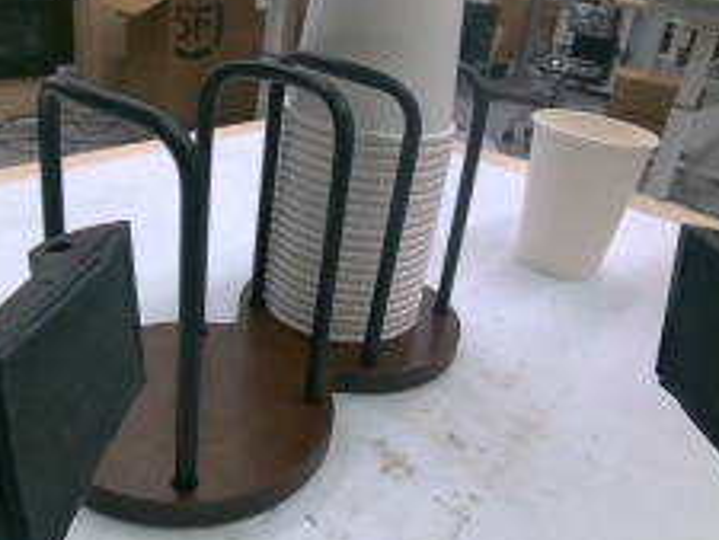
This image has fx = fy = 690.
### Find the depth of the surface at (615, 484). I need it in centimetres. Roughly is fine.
Approx. 27 cm.

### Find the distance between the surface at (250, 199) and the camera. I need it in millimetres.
Approx. 488 mm.

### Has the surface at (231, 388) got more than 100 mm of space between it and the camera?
Yes.

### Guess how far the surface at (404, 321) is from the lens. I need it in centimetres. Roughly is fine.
Approx. 32 cm.

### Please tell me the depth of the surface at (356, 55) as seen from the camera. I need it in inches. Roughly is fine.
Approx. 10 in.

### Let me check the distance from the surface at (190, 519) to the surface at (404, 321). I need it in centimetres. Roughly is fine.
Approx. 14 cm.

